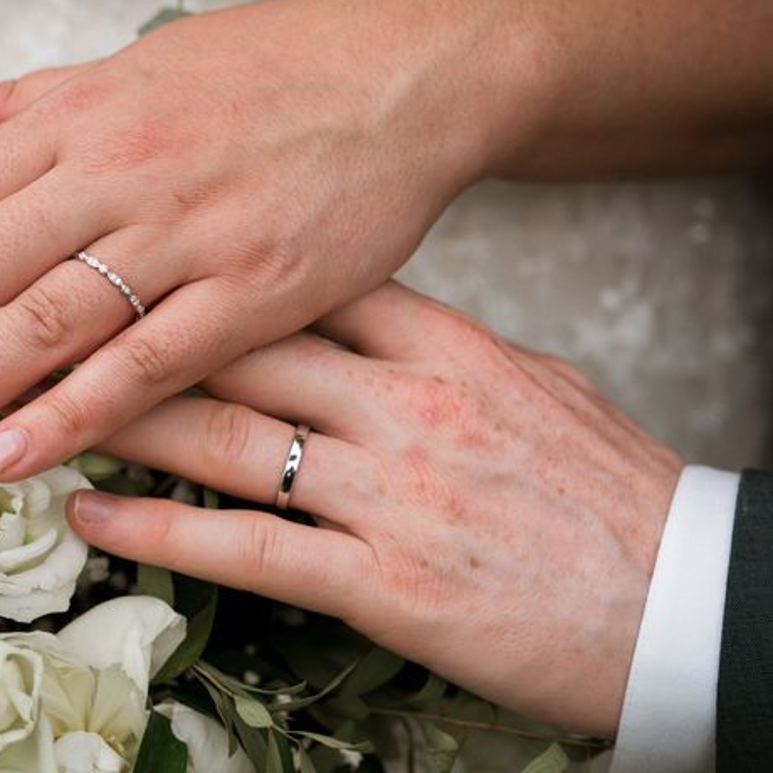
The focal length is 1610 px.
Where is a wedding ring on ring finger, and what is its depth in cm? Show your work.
Pixel: (291, 466)
Edge pixels: (279, 508), (304, 424)
Apparent span = √((304 − 279)² + (508 − 424)²) = 88 px
True span ≈ 2.2 cm
Depth = focal length × true span ÷ apparent span = 1610 × 2.2 ÷ 88 = 40.3 cm
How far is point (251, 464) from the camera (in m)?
0.40
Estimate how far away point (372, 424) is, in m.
0.41
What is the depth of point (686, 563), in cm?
41.5
